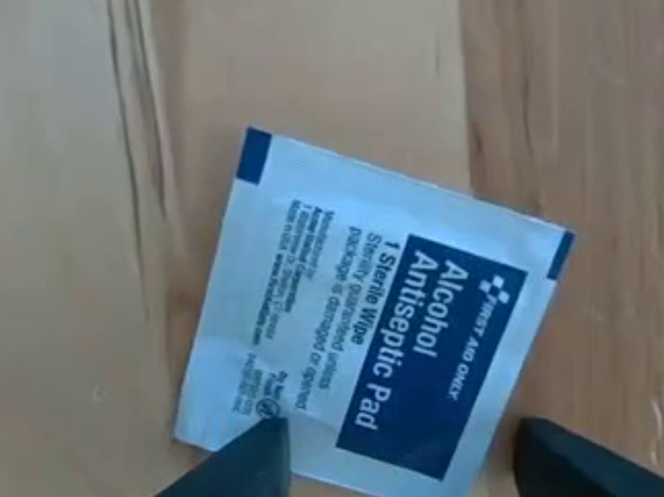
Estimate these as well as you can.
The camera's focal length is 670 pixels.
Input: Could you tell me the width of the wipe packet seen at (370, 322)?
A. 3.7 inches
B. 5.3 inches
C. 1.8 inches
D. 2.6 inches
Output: C.
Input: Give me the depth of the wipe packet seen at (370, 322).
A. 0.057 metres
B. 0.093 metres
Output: B.
